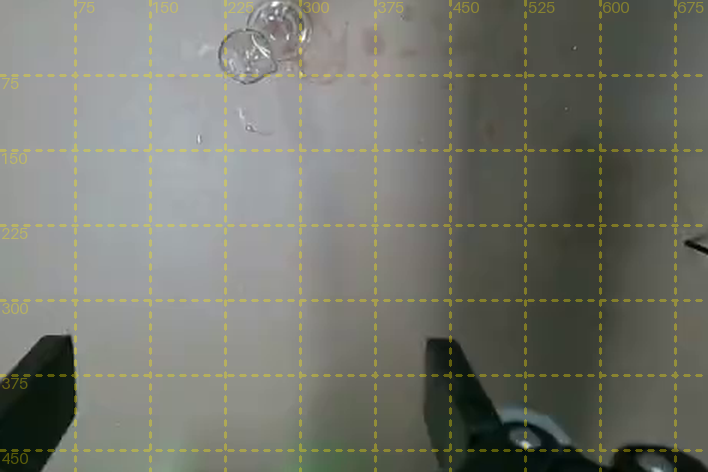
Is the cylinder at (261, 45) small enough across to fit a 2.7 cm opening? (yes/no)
No.

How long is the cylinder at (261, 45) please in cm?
Roughly 9.4 cm.

